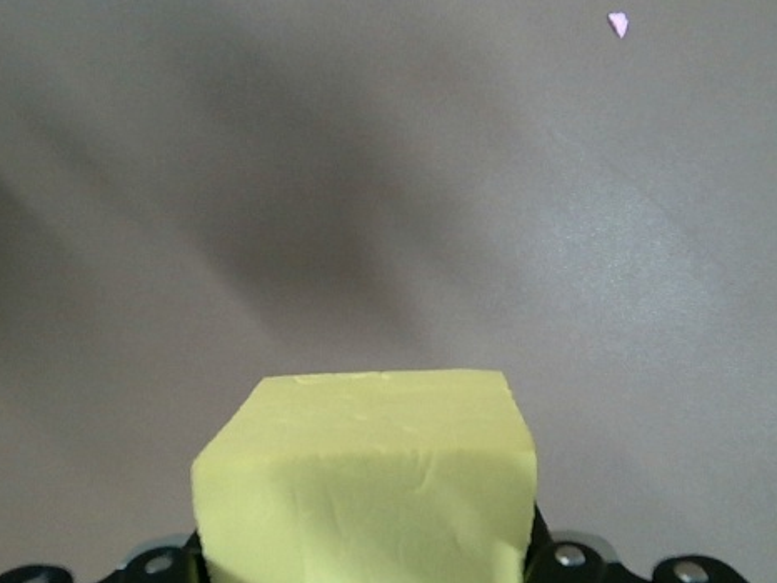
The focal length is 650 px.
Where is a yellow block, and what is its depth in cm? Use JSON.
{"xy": [365, 498], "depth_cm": 11.3}
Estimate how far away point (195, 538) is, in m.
0.123
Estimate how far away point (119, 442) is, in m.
0.325
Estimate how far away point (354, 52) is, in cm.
28.1
